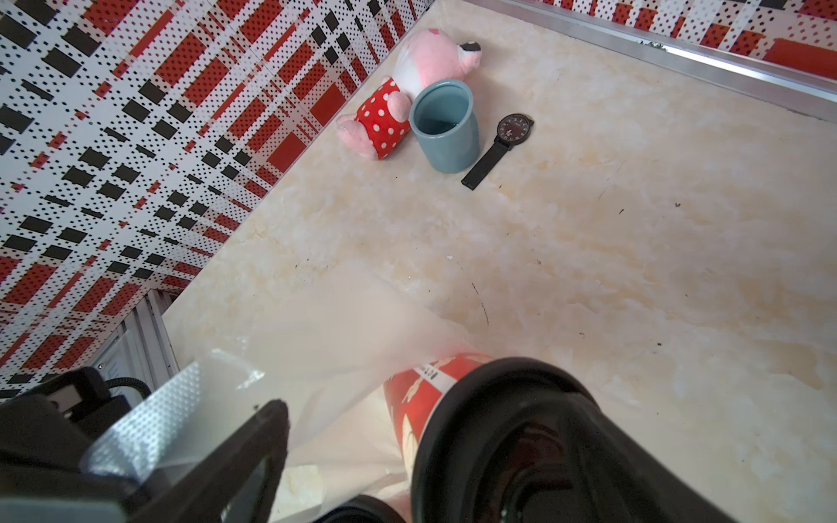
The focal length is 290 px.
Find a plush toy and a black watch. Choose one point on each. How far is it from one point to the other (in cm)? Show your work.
Plush toy: at (431, 59), depth: about 35.0 cm
Black watch: at (515, 126), depth: about 37.1 cm
Offset in the image plane: about 12.6 cm
Depth offset = 37.1 - 35.0 = 2.1 cm
Straight-line distance = sqrt(offset in the image plane^2 + depth offset^2) = sqrt(12.6^2 + 2.1^2) = 12.8 cm
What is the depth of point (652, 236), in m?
0.289
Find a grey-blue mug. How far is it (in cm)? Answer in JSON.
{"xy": [443, 120], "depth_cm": 37.5}
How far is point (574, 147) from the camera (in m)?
0.344
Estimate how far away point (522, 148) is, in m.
0.366
